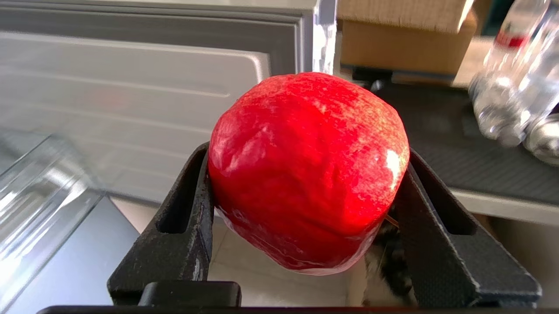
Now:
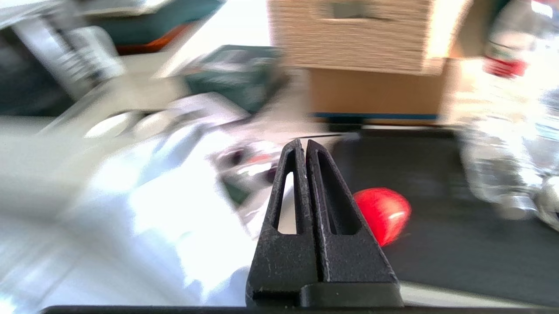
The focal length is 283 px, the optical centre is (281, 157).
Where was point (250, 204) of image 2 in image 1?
hidden
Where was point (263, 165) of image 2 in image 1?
hidden
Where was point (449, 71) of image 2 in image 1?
[468, 33]
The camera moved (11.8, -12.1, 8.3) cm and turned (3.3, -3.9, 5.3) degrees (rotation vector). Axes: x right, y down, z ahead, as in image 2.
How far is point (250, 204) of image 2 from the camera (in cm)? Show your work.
Same point in image 1: hidden, so can't triangulate
Estimated depth ~ 49.7 cm
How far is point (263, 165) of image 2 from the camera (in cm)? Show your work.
Same point in image 1: hidden, so can't triangulate
Estimated depth ~ 55.8 cm
